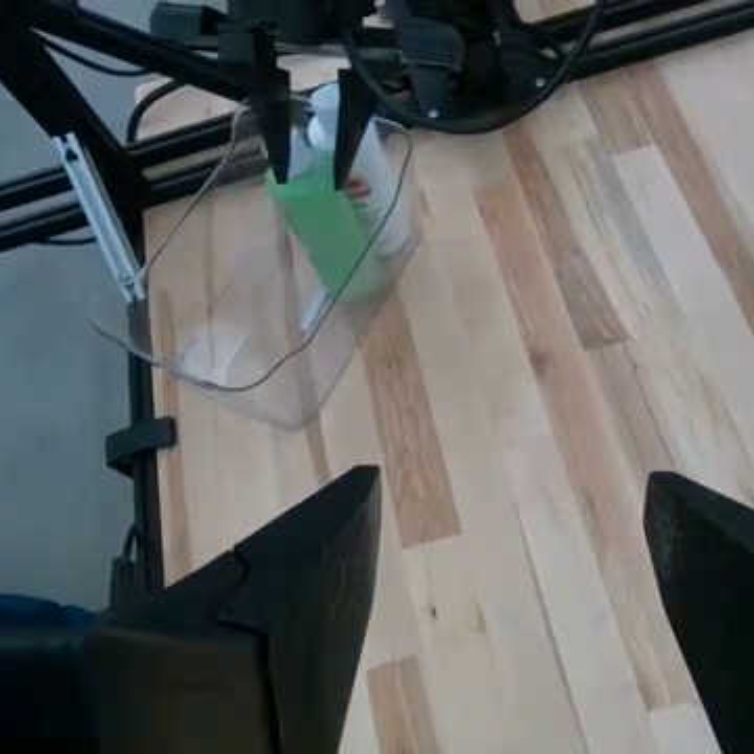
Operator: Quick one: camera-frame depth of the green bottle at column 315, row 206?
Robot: 49.1 centimeters
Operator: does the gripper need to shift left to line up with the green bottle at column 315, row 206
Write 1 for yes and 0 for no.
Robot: 1
